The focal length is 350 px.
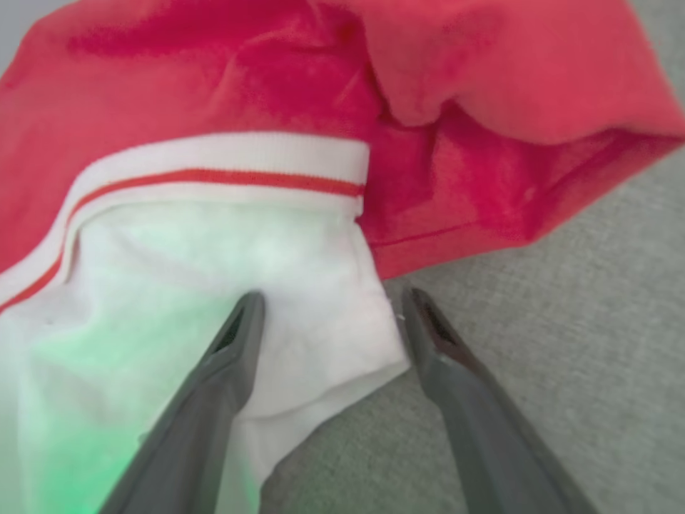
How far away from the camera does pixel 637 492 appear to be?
84mm

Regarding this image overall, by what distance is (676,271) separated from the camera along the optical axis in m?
0.100

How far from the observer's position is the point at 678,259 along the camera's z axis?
10.1cm

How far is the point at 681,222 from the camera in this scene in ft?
0.343

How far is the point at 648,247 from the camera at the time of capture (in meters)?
0.103

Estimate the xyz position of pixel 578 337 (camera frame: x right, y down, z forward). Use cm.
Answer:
(6.5, 2.2, 9.7)

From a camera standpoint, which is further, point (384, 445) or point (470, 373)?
point (384, 445)

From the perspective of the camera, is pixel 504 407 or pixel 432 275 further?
pixel 432 275

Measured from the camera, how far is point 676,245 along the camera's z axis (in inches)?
4.03

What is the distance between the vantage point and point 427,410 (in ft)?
0.310

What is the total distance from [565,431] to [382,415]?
0.047 m

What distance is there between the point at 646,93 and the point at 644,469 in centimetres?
8.9

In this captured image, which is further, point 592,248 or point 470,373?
point 592,248

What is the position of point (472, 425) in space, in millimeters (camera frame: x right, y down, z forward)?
(24, 31, 66)

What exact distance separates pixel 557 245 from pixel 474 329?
3.7 centimetres

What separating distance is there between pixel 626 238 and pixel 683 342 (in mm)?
32

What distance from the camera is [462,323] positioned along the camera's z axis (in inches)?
3.95
